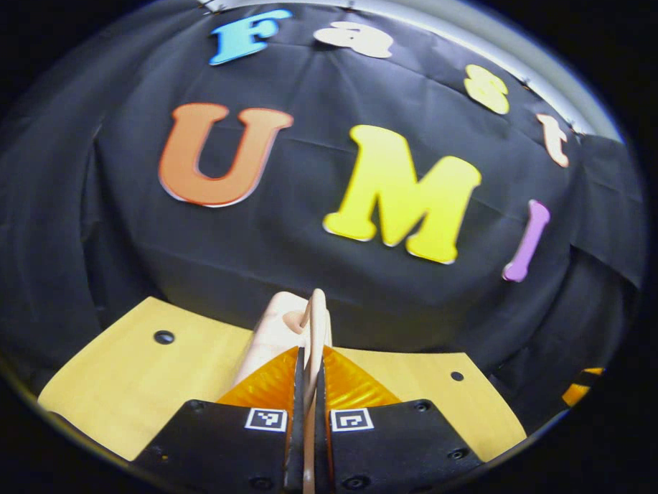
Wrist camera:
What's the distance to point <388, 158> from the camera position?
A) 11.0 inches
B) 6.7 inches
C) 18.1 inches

C

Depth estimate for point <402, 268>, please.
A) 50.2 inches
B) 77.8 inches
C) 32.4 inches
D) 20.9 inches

D

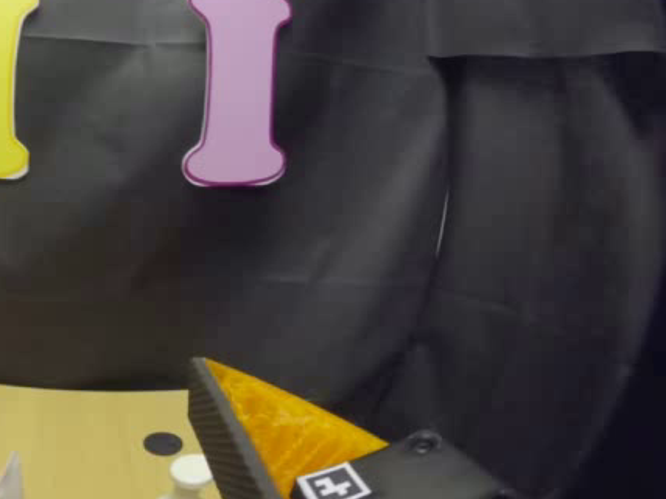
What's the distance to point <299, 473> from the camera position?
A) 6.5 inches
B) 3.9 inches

B

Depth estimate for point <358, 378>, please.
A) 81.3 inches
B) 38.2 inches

B

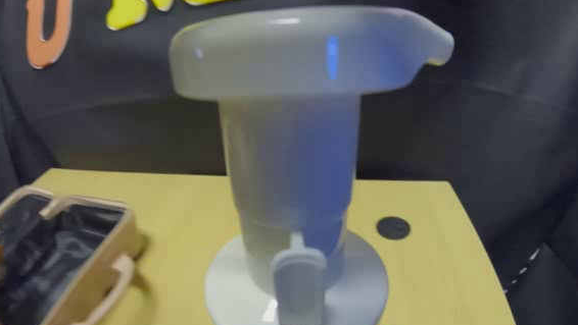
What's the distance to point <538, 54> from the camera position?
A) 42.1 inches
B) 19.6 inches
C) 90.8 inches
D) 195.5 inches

B

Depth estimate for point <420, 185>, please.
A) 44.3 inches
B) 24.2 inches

B

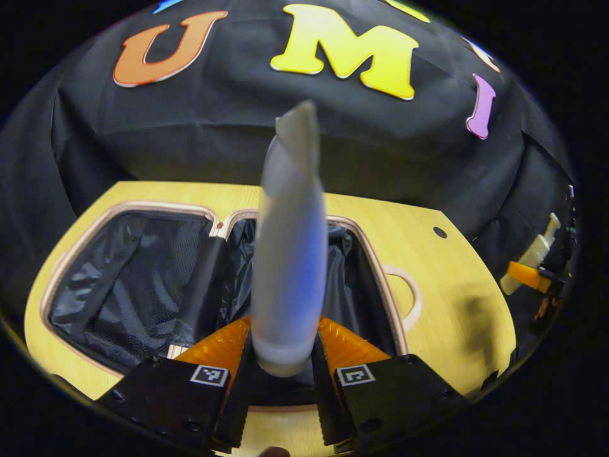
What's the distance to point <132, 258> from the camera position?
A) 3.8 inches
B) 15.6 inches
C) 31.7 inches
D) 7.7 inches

D

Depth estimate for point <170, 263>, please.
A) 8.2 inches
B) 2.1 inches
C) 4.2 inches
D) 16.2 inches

A

